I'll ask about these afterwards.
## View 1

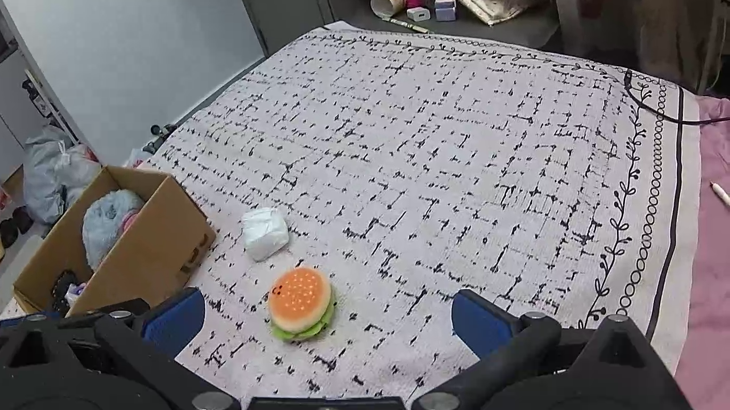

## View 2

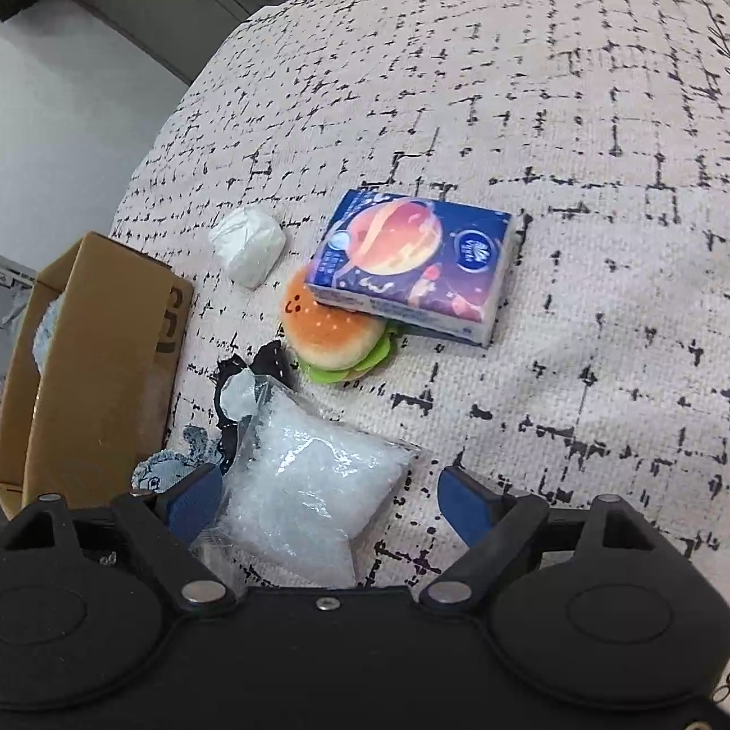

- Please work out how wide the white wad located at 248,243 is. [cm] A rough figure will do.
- Just about 4 centimeters.
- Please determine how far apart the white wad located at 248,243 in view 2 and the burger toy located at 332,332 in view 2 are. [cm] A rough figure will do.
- 10 centimeters or so.
